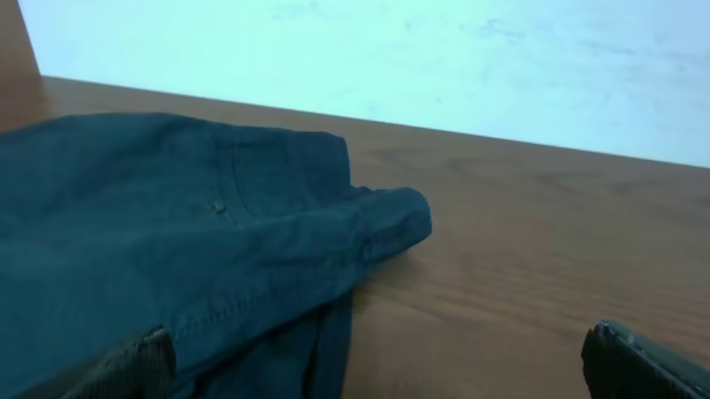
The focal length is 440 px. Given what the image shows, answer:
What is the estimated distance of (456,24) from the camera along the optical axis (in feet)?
1.748

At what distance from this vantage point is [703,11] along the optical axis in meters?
0.479

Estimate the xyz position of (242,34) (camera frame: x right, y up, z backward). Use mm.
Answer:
(-149, 221, -586)

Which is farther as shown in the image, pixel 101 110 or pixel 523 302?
pixel 101 110

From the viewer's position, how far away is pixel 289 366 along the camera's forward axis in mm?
225

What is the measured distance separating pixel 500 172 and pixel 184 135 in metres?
0.354

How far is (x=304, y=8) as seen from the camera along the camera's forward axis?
21.83 inches

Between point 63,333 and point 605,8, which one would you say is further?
point 605,8

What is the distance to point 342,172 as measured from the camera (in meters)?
0.361

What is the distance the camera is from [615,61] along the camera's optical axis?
0.523 metres

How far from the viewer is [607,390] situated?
0.083 meters

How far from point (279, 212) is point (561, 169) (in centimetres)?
39.2

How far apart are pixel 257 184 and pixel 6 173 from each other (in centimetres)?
15.1

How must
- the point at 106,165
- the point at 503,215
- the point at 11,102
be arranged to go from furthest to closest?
the point at 11,102
the point at 503,215
the point at 106,165

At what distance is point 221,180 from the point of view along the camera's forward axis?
1.081ft

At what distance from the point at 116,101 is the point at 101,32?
10.0cm

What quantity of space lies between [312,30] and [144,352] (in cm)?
54.0

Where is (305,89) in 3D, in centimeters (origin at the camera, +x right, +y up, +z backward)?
(-6.8, 15.4, -61.1)

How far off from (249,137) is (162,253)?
0.568 feet

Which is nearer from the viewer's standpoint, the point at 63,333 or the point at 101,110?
the point at 63,333

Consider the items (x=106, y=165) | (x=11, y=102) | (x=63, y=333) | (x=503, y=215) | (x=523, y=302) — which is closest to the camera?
(x=63, y=333)

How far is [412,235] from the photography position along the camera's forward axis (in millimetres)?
270

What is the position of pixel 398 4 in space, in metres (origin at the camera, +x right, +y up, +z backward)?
(0.054, 0.241, -0.532)
